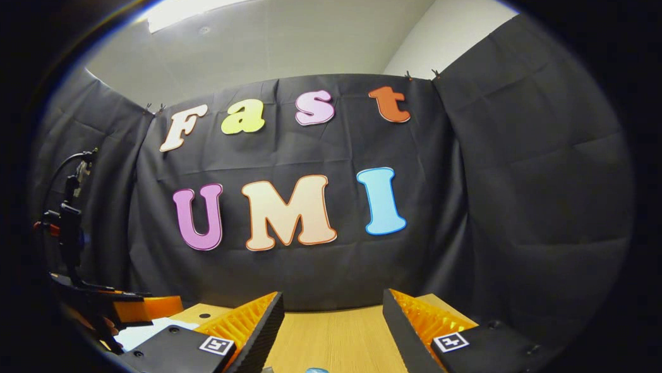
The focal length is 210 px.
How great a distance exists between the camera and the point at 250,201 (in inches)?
30.83

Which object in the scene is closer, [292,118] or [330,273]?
[330,273]

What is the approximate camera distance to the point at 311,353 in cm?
39.4

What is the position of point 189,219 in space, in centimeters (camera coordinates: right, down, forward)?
(-64.2, 14.7, 73.6)

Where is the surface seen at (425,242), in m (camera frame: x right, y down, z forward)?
(0.406, 0.263, 0.758)

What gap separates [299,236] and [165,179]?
31.11 inches

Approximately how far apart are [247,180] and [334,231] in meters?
0.441

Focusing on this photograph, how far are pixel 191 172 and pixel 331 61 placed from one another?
2241 mm

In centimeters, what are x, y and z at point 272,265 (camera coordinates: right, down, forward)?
(-23.7, 35.5, 72.1)

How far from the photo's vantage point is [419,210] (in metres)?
0.789

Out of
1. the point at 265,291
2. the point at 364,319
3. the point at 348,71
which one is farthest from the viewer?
the point at 348,71

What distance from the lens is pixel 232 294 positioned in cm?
67.9

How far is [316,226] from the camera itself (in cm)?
77.0

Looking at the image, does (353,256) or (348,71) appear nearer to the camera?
(353,256)

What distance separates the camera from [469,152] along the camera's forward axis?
79.6 centimetres

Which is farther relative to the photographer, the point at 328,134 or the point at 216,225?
the point at 328,134

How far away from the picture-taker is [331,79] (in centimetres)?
103.9

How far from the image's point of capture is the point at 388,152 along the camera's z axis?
88.3 cm

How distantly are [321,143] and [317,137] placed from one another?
44mm

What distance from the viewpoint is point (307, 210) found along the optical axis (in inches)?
31.04

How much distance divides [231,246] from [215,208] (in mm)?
197

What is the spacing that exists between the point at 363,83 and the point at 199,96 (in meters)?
1.026

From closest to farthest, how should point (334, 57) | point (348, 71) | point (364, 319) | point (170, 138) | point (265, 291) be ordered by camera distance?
point (364, 319)
point (265, 291)
point (170, 138)
point (334, 57)
point (348, 71)
